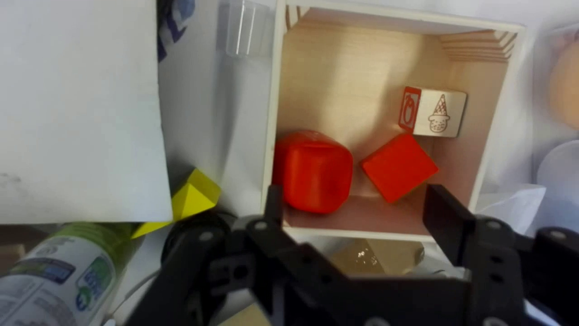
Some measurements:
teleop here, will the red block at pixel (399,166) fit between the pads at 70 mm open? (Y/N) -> Y
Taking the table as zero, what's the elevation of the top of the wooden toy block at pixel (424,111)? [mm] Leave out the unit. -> 33
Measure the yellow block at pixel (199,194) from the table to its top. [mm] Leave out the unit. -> 31
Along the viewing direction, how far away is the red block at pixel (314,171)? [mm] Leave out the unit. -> 199
